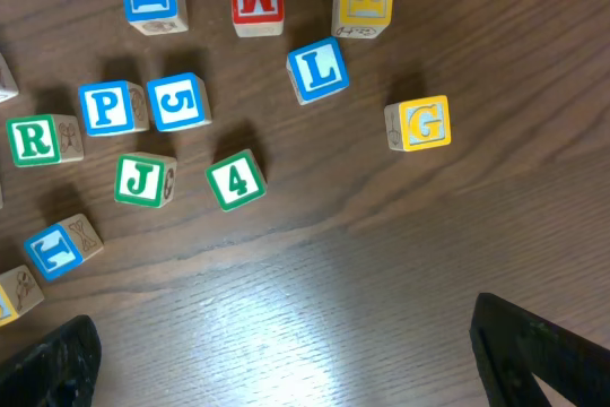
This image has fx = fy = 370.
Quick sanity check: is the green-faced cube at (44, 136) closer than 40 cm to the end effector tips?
yes
